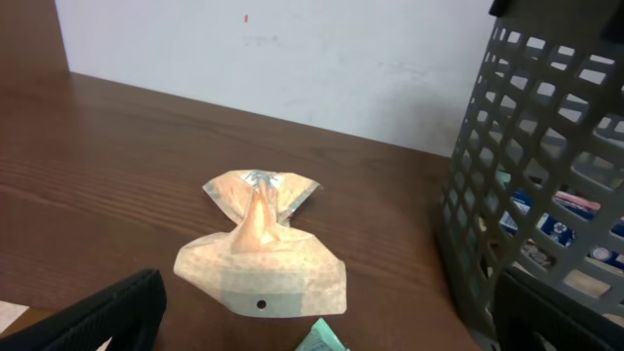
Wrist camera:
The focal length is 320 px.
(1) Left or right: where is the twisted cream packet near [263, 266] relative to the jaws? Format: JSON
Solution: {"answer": "left"}
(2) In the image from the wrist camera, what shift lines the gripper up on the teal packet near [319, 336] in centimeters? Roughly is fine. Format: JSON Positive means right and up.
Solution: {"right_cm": 0, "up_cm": -15}
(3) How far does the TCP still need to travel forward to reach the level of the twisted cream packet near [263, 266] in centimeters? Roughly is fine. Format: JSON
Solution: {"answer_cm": 13}
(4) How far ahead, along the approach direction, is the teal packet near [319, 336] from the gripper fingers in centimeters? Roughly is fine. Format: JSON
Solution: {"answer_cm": 10}
